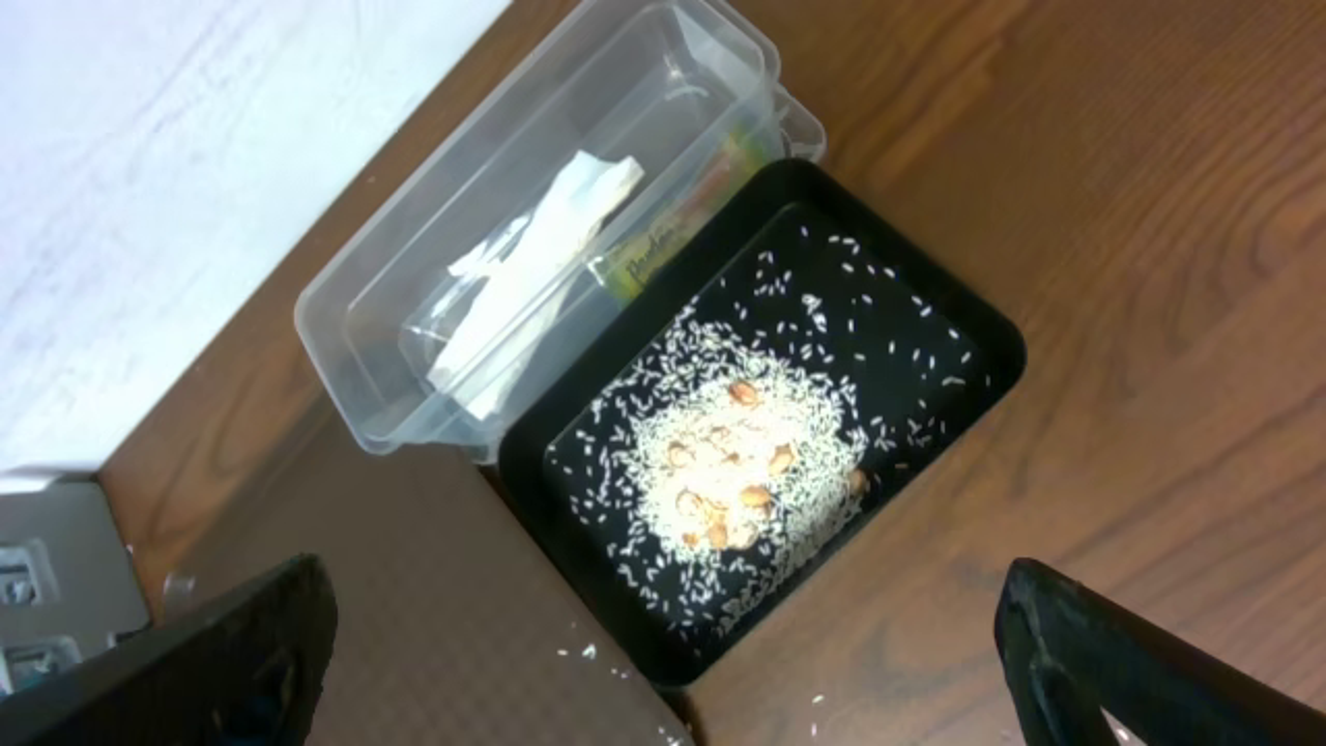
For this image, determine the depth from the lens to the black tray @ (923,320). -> about 38.7 cm
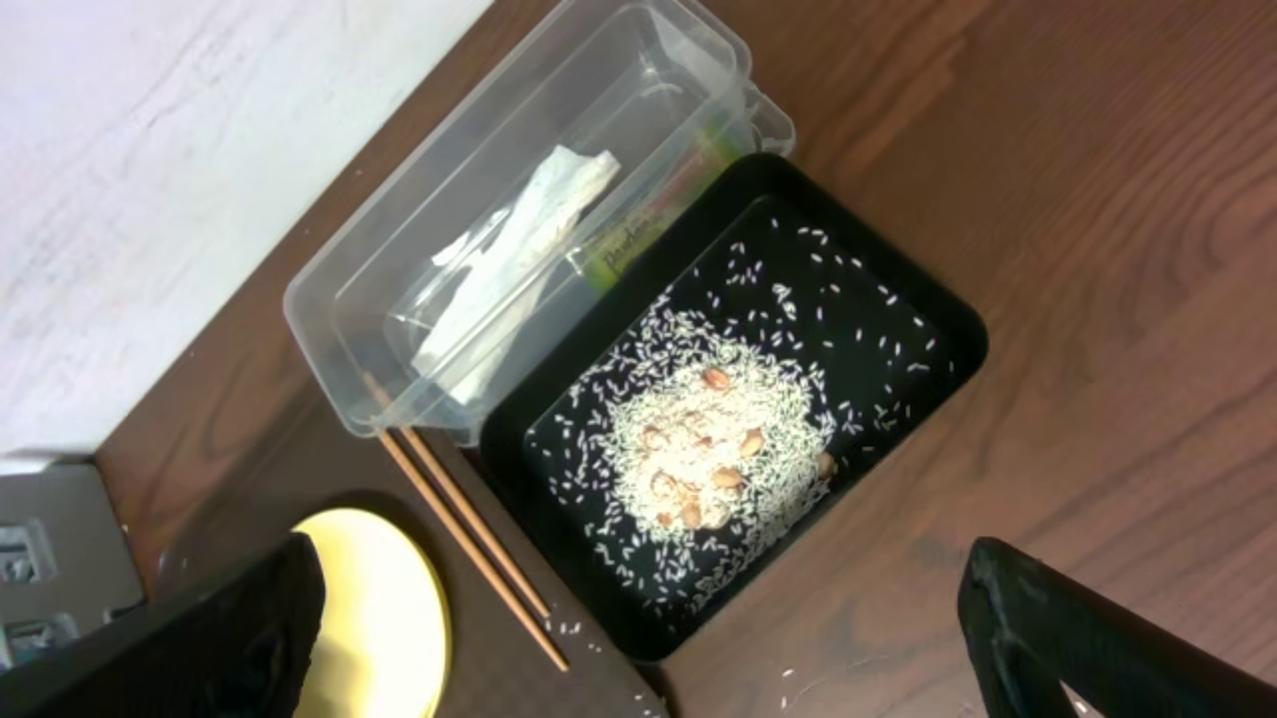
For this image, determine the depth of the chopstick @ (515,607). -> about 43.1 cm
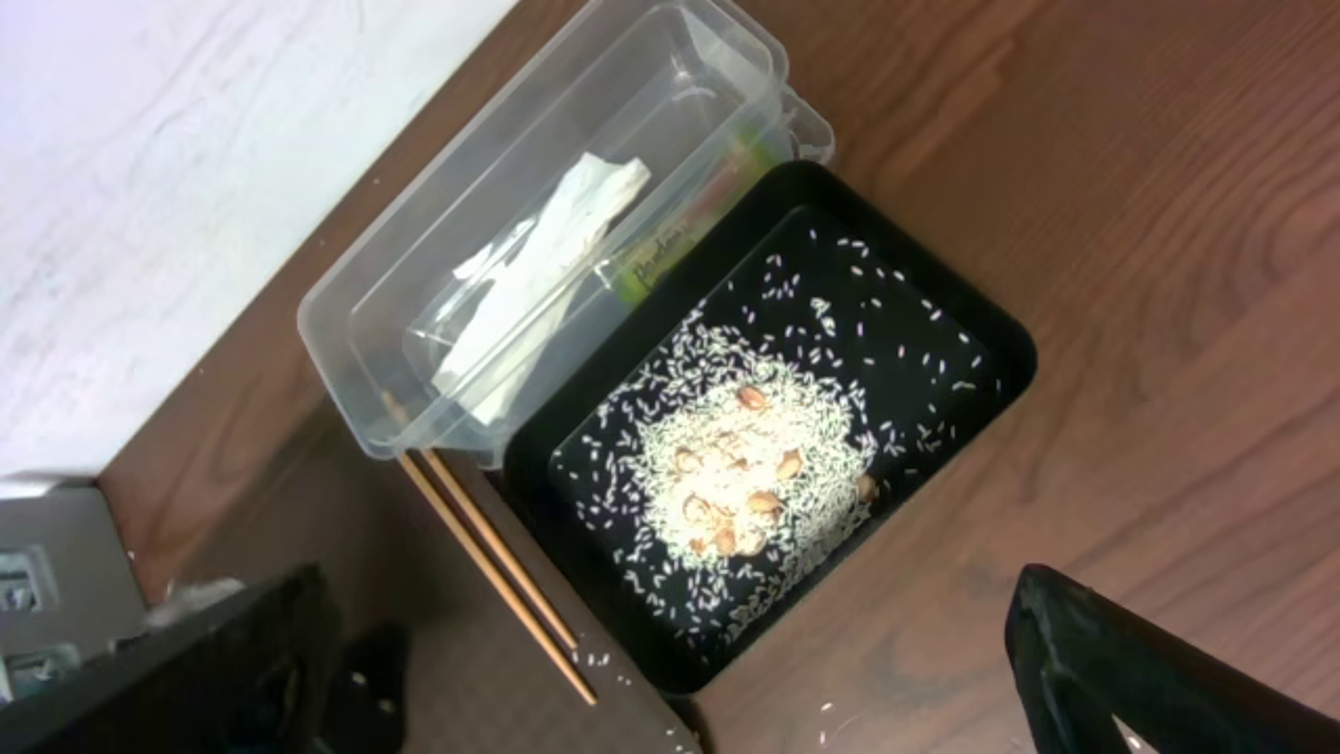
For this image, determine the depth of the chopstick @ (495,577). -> about 45.1 cm
